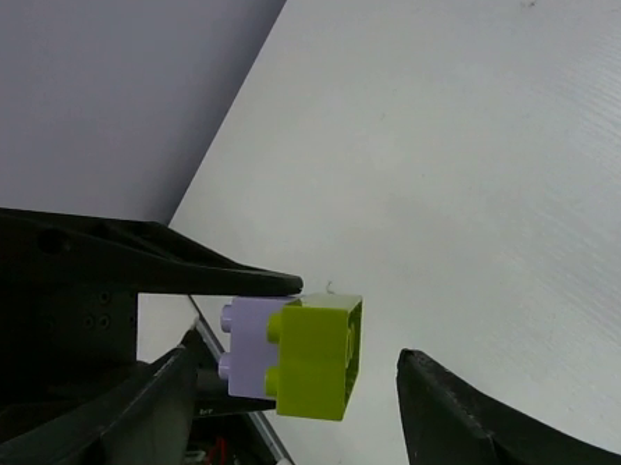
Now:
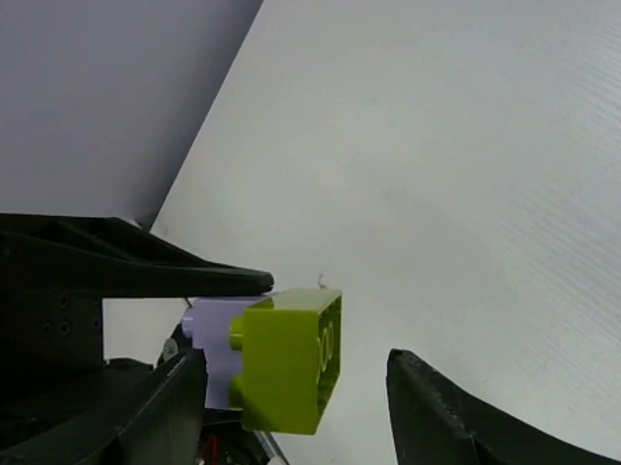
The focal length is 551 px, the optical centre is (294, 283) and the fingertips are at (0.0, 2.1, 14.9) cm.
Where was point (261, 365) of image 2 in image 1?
[295, 357]
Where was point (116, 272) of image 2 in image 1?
[163, 270]
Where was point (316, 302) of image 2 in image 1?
[344, 303]
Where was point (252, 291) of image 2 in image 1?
[283, 292]
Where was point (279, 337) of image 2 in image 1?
[313, 333]
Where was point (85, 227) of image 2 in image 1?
[130, 229]
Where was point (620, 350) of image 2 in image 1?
[617, 352]
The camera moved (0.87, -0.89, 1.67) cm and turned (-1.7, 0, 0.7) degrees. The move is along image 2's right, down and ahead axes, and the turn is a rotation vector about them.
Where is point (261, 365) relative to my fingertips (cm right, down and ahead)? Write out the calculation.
Same point in image 1: (295, 357)
Lens distortion: small
Corrected for the turn = (295, 357) rotated by (1.7, 0, -0.7) degrees = (296, 340)
Parallax in x = 296 - 261 = 35 px
Pixels from centre = 296 - 294 = 2 px
Depth = (focal length * move right - pixels from centre * move ahead) / parallax = (551 * 0.87 - 2 * 1.67) / 35 = (479.37 - 3.34) / 35 = 476.03 / 35 = 13.6 cm
Right of the camera = (x - centre x) * depth / focal length = (261 - 294) * 13.6 / 551 = -0.8 cm
Down from the camera = (y - centre y) * depth / focal length = (365 - 283) * 13.6 / 551 = 2.0 cm
From the fingertips = (right, down, depth) - fingertips = (-0.8, 2.0, 13.6) - (0.0, 2.1, 14.9) = (-0.8, -0.1, -1.3) cm
Between the fingers? maybe
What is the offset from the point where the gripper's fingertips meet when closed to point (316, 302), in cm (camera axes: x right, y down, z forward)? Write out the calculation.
Same point in image 1: (344, 303)
Lens distortion: small
Corrected for the turn = (344, 303) rotated by (1.7, 0, -0.7) degrees = (344, 286)
Parallax in x = 344 - 316 = 28 px
Pixels from centre = 344 - 294 = 50 px
Depth = (focal length * move right - pixels from centre * move ahead) / parallax = (551 * 0.87 - 50 * 1.67) / 28 = (479.37 - 83.5) / 28 = 395.87 / 28 = 14.1 cm
Right of the camera = (x - centre x) * depth / focal length = (316 - 294) * 14.1 / 551 = 0.6 cm
Down from the camera = (y - centre y) * depth / focal length = (302 - 283) * 14.1 / 551 = 0.5 cm
From the fingertips = (right, down, depth) - fingertips = (0.6, 0.5, 14.1) - (0.0, 2.1, 14.9) = (0.6, -1.6, -0.8) cm
Between the fingers? maybe
